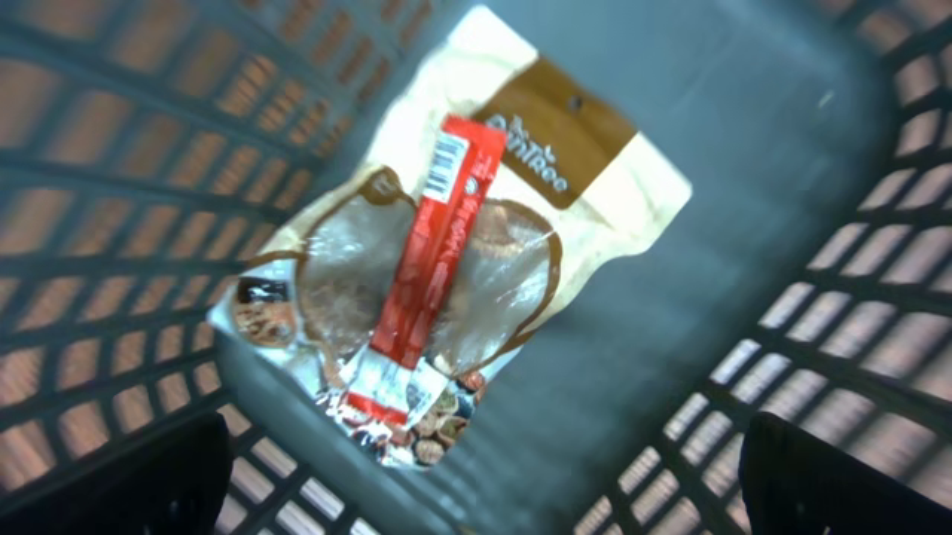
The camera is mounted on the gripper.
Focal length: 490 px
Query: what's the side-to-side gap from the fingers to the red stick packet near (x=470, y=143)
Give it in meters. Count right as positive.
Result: -0.003
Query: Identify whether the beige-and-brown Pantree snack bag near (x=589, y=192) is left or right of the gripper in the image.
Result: right
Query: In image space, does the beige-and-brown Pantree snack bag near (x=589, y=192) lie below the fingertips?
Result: no
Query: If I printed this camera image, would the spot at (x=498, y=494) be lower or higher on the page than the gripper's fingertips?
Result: lower
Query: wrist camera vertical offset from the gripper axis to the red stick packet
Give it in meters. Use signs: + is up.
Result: 0.023
